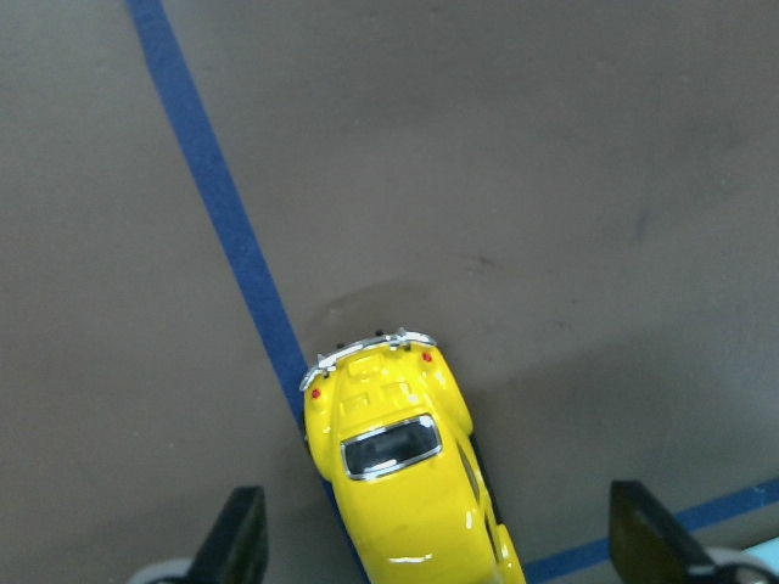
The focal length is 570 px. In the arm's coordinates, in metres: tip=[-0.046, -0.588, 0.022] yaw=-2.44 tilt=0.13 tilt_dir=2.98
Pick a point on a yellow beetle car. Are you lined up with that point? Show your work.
Yellow beetle car: at (402, 488)
Going straight down, the gripper lands at: (433, 495)
Gap right in the picture ≈ -0.010 m
Gap up in the picture ≈ 0.012 m
Picture right, in the arm's axes = (cos(yaw), sin(yaw)) = (cos(-2.44), sin(-2.44)) = (-0.764, -0.645)
Picture up, in the arm's axes = (-sin(yaw), cos(yaw)) = (0.645, -0.764)
Move = gap right × picture right + gap up × picture up = -0.010 × (-0.764, -0.645) + 0.012 × (0.645, -0.764) = (0.015, -0.003) m
Target = tip + move = (-0.046, -0.588) + (0.015, -0.003) = (-0.031, -0.591) m
Length of the move = √(0.015² + (-0.003)²) = 0.015 m
Lined up (within 0.02 m)? 0.015 < 0.02, so yes
